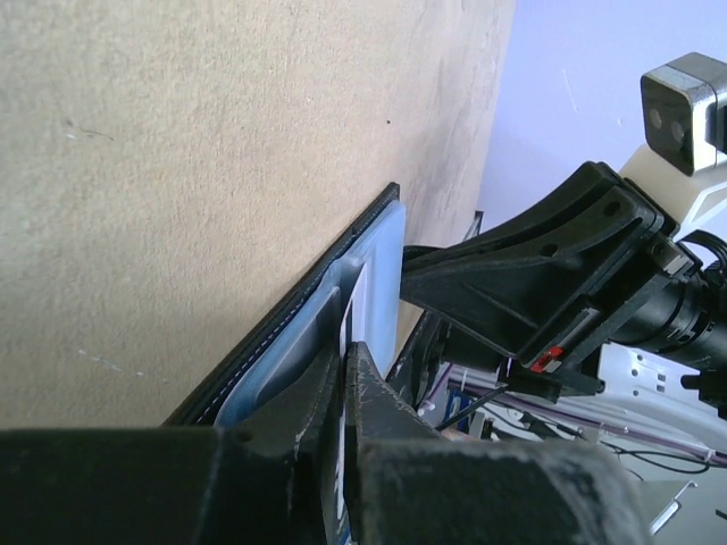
Question: does the camera sit more than 0.5 m from the spot at (x=397, y=124)
Answer: no

Question: Depth check: which is nearer the camera, the spot at (x=687, y=412) or the spot at (x=76, y=167)?
Answer: the spot at (x=76, y=167)

Question: Give the 3D distance separating the spot at (x=687, y=412) and the spot at (x=166, y=260). Measure in metres.
Answer: around 0.498 m

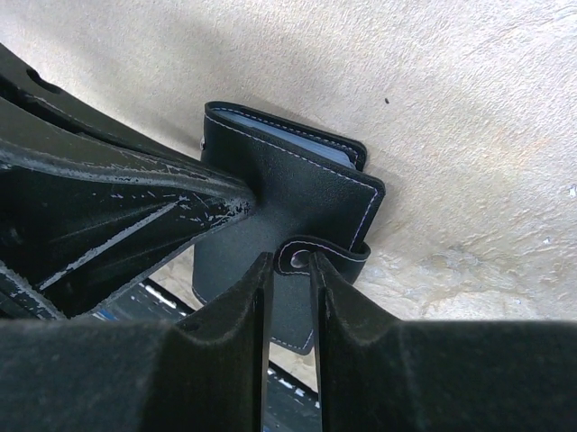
Question: does the camera sit more than 0.04 m from the spot at (x=21, y=110)
Answer: yes

Question: Give the 3D distance separating the spot at (x=278, y=150) and the spot at (x=259, y=53). Measure in metres.
Answer: around 0.040 m

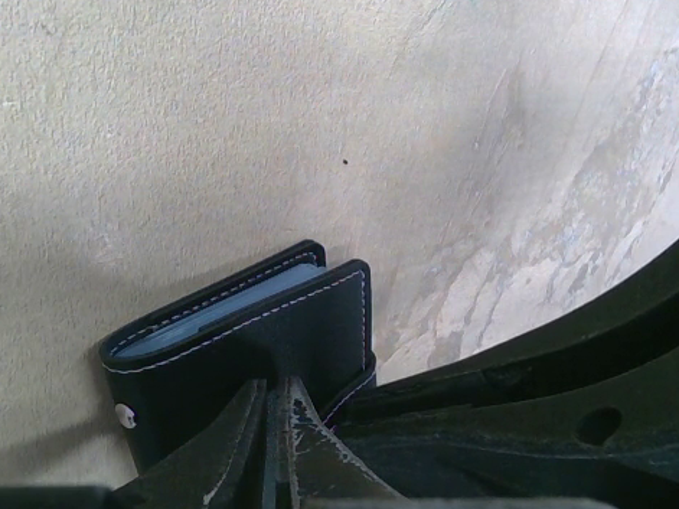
Question: does the camera sit more than 0.2 m from the spot at (x=143, y=469)
Answer: no

Question: Give the 3D distance separating the spot at (x=143, y=469) and the spot at (x=167, y=85). Measure in metres.
Answer: around 0.092 m

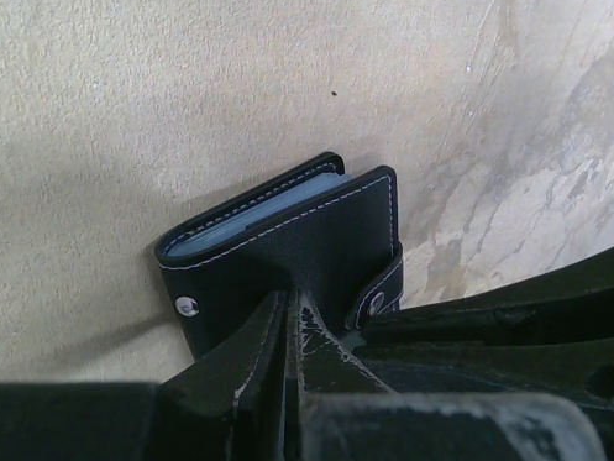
Question: does the camera sit more than 0.06 m from the spot at (x=328, y=270)
Answer: yes

Question: Give the 3D distance separating the spot at (x=332, y=231) and the spot at (x=328, y=270). Measure in metres.
Answer: around 0.013 m

